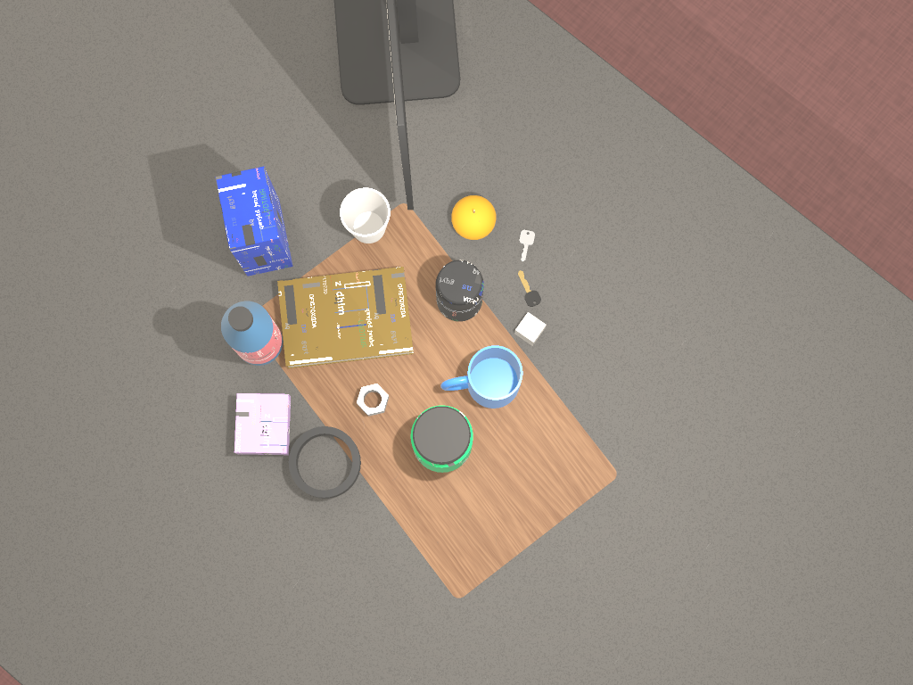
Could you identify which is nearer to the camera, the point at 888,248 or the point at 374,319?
the point at 374,319

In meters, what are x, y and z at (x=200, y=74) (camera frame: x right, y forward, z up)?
(-0.365, 2.097, 0.381)

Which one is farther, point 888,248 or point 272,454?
point 888,248

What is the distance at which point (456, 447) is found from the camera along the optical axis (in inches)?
74.86

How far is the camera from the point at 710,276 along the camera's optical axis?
204.9 centimetres

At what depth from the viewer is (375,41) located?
2095 millimetres

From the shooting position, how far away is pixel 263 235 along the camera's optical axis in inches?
74.25

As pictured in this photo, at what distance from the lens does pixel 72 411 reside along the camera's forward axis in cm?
201.7

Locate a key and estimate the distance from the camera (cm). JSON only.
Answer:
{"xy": [526, 242], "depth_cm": 205.3}

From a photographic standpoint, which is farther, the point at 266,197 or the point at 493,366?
the point at 493,366

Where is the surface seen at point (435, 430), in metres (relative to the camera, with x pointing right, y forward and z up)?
(-0.027, 1.905, -0.114)

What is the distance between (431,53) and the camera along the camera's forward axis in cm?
209.2

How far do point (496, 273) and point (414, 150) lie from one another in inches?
8.32

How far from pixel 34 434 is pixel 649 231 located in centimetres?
89.3

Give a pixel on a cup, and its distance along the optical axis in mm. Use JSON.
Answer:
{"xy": [366, 214], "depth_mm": 2058}

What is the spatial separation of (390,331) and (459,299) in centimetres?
13.9

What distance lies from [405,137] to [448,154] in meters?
0.429

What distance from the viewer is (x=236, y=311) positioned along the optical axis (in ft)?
6.080

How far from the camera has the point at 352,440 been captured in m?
1.986
